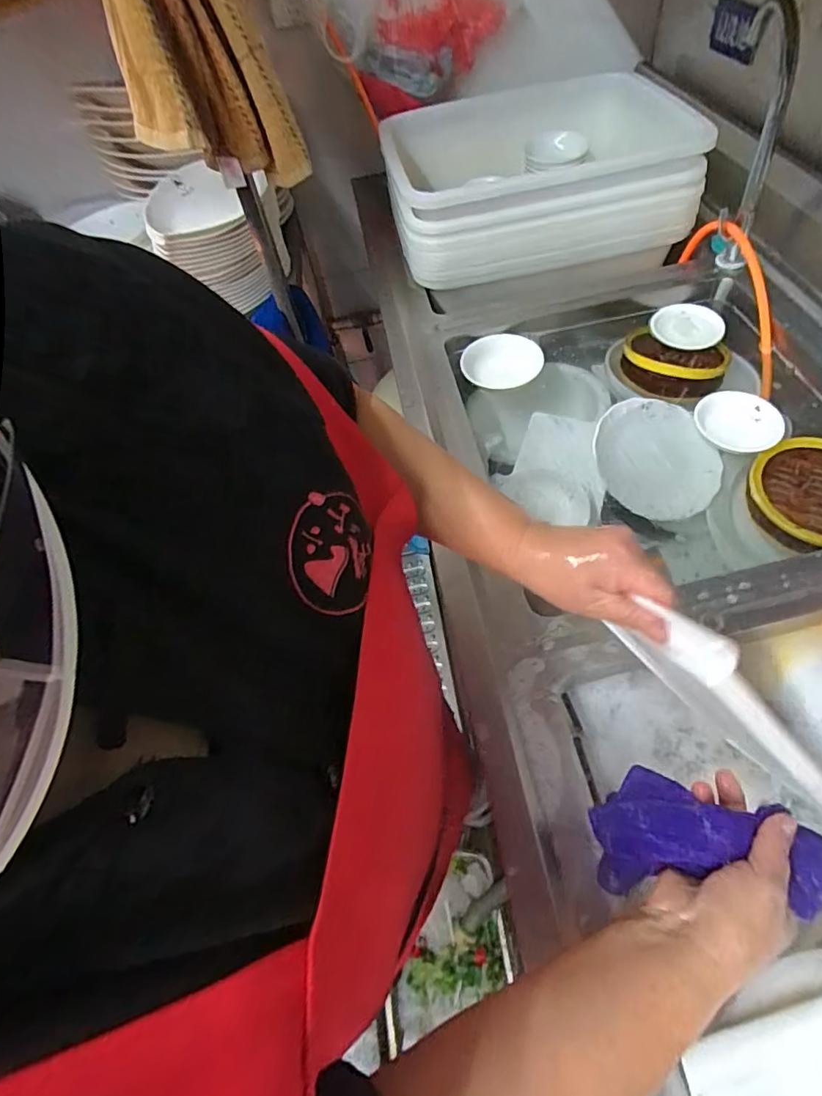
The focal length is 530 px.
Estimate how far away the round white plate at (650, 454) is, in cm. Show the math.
Edge pixels: (595, 461), (721, 461)
Real span ≈ 17.7 cm
Span in the image = 721 - 595 = 126 px
Distance = focal length · real span / span in the image = 530 · 17.7 / 126 = 74.5 cm
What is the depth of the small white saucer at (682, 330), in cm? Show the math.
Edge pixels: (647, 327), (726, 327)
Real span ≈ 13.2 cm
Span in the image = 726 - 647 = 79 px
Distance = focal length · real span / span in the image = 530 · 13.2 / 79 = 88.6 cm
